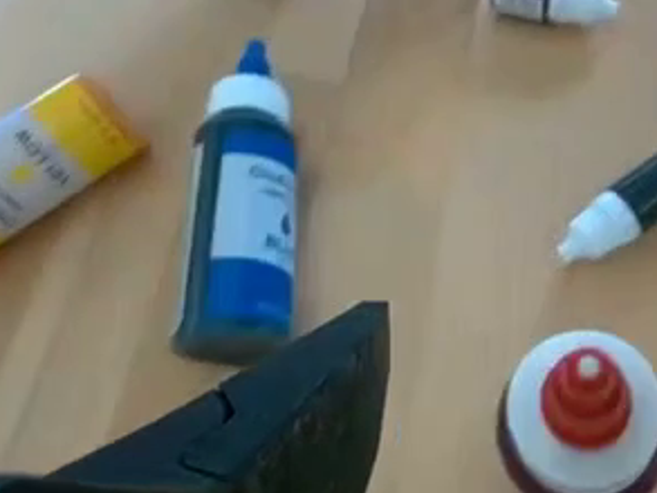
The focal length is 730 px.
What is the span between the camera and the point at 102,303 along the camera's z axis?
0.28 metres

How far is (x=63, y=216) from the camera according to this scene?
0.30 metres

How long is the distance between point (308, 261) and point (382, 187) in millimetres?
37

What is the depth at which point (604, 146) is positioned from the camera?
0.801ft

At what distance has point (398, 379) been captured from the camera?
0.23m

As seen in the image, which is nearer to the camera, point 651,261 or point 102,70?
point 651,261

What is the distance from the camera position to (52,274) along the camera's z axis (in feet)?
0.94

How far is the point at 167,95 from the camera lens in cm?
30.8

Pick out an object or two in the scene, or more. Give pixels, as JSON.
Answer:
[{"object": "upright red bottle", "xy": [584, 422]}]

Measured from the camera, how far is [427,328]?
236 millimetres

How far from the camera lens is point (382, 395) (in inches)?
4.05

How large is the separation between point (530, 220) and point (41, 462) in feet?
0.57

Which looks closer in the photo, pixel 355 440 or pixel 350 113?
pixel 355 440

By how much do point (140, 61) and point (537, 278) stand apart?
191 mm

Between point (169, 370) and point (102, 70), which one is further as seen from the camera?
point (102, 70)

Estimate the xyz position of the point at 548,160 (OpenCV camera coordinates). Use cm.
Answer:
(7.8, -3.1, 24.8)

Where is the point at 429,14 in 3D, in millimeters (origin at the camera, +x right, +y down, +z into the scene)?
(41, -95, 291)

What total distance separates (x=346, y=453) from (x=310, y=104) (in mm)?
215
